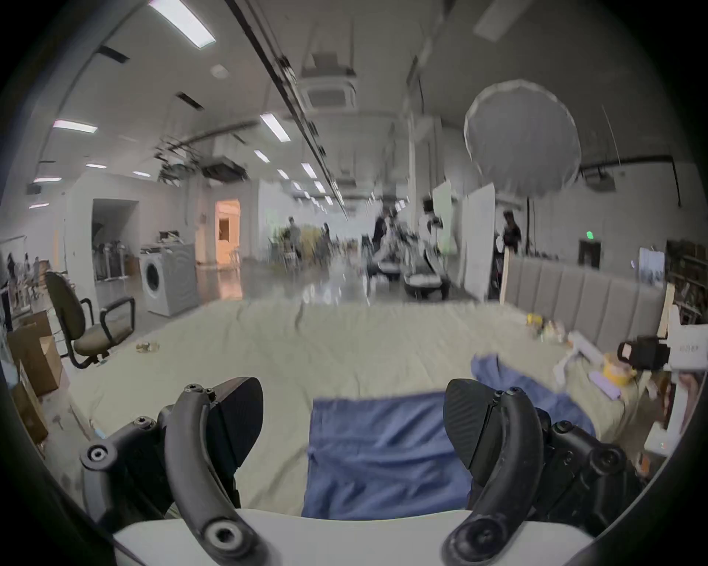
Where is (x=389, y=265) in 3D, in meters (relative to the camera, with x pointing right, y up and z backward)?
(0.747, 0.399, -4.402)

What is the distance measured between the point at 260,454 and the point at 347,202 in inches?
311.96

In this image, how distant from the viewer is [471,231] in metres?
3.264

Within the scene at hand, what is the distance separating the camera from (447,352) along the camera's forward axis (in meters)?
0.689

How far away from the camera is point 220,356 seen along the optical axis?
1.905 ft

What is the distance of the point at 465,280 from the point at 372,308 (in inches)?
119.95

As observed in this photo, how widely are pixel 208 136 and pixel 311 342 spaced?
618.0cm

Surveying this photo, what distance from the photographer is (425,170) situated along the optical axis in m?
5.624

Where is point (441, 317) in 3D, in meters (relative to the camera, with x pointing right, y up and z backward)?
(0.454, -0.176, -1.030)

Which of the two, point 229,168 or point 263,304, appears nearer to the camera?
point 263,304

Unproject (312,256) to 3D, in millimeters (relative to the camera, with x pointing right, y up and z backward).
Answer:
(-1347, 879, -6641)

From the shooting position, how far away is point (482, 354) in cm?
65.5

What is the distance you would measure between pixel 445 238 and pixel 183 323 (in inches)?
165.58

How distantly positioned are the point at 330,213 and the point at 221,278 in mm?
4474

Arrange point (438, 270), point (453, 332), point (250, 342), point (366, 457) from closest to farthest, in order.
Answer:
point (366, 457)
point (250, 342)
point (453, 332)
point (438, 270)

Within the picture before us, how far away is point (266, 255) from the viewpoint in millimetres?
6695

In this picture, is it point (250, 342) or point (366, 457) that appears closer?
point (366, 457)

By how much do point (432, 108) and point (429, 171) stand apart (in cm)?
209.0

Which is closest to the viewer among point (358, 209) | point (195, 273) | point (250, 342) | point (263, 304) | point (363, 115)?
point (250, 342)

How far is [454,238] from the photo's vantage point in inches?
157.75

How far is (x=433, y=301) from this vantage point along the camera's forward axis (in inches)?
121.09

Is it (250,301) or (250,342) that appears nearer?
(250,342)

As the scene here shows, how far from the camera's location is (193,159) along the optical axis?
4.875 meters
